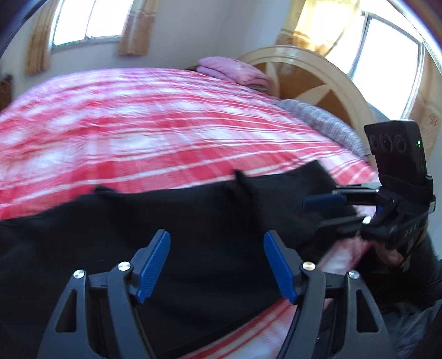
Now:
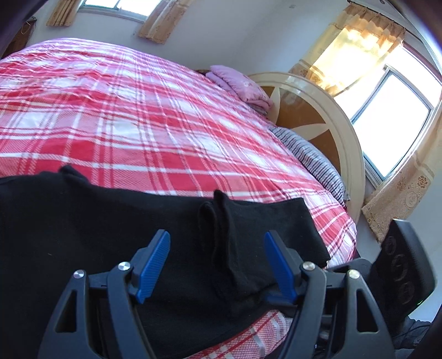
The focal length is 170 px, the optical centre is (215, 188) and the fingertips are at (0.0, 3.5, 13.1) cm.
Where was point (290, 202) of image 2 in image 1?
[307, 166]
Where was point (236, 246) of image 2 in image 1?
[263, 215]
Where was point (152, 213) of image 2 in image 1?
[181, 203]
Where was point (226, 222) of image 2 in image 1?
[249, 197]
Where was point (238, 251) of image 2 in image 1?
[265, 219]
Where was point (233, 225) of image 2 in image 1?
[256, 197]
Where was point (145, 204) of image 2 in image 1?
[174, 198]
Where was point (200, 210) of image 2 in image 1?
[224, 192]
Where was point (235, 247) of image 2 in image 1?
[261, 216]
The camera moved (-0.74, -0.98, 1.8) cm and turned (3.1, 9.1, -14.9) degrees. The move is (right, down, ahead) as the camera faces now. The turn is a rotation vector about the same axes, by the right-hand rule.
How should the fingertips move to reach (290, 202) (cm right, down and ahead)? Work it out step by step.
Match in image 1: (307, 166)
Lens distortion: too large to triangulate
Estimated depth ≈ 26.6 cm
Right of the camera ≈ 12.6 cm
Down from the camera ≈ 2.3 cm
Offset = (right, down, depth) − fingertips = (12.6, 2.3, 26.6) − (0.0, 3.5, 13.1) = (12.6, -1.2, 13.5) cm
Between the fingers? no
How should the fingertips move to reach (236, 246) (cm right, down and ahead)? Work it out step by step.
Match in image 1: (263, 215)
Lens distortion: too large to triangulate
Estimated depth ≈ 16.3 cm
Right of the camera ≈ 2.1 cm
Down from the camera ≈ 5.9 cm
Offset = (right, down, depth) − fingertips = (2.1, 5.9, 16.3) − (0.0, 3.5, 13.1) = (2.1, 2.4, 3.2) cm
Between the fingers? no
